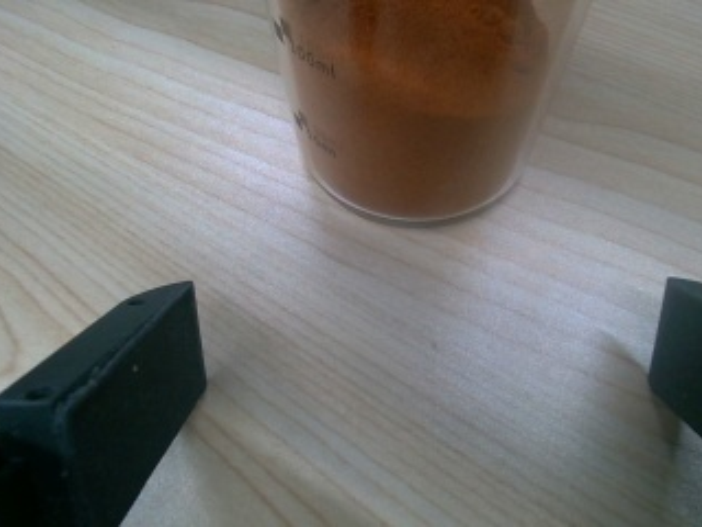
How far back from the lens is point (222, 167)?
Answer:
Depth: 4.3in.
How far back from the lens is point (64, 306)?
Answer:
Depth: 3.8in.
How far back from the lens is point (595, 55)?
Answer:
Depth: 4.8in.
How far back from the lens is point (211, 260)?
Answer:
Depth: 3.9in.
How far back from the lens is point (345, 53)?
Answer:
Depth: 2.6in.
